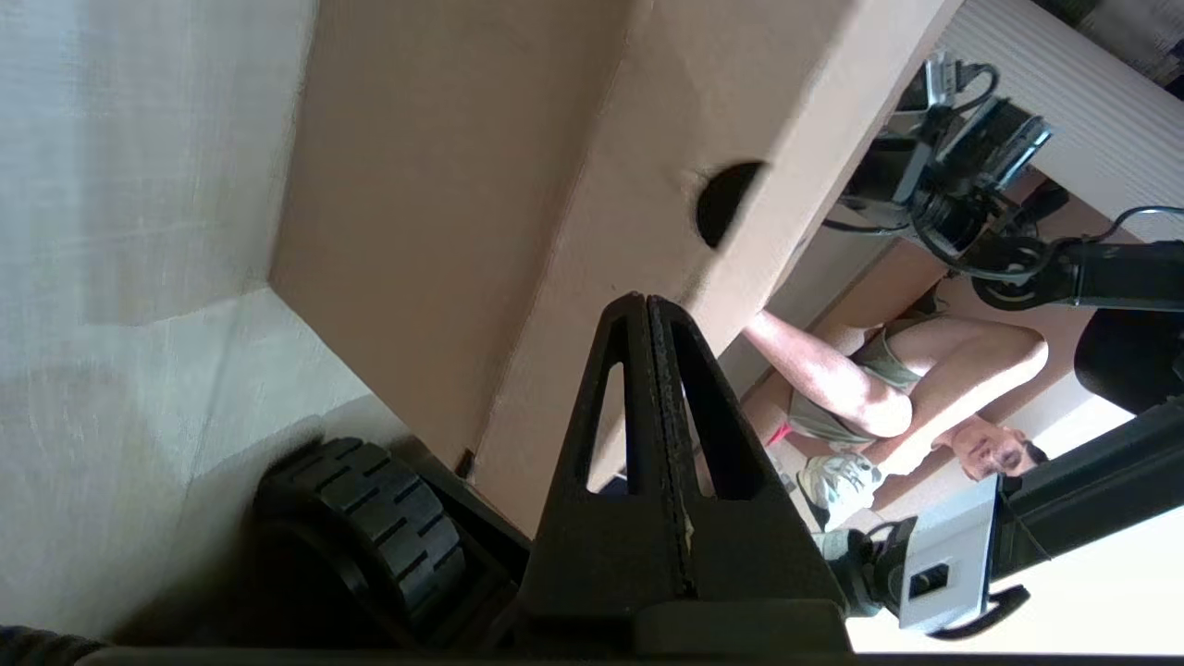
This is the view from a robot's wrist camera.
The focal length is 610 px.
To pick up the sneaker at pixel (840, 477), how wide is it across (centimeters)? About 14.6 centimeters.
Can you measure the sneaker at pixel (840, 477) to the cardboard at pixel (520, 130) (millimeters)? About 1173 millimeters.
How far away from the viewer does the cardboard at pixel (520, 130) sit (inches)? About 6.9 inches.
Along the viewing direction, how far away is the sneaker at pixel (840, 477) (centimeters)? About 117.8 centimeters.
